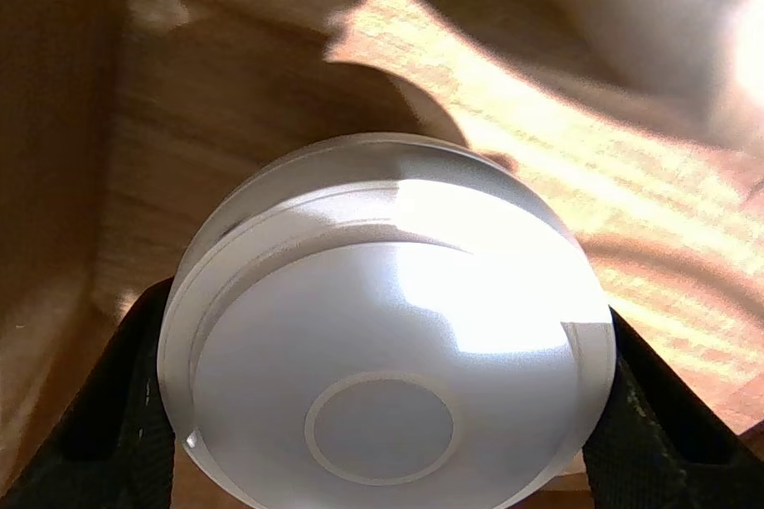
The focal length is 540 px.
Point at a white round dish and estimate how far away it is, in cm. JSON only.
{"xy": [386, 355], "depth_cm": 7.8}
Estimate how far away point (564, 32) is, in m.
0.120
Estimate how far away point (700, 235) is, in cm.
15.0
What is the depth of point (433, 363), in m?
0.079
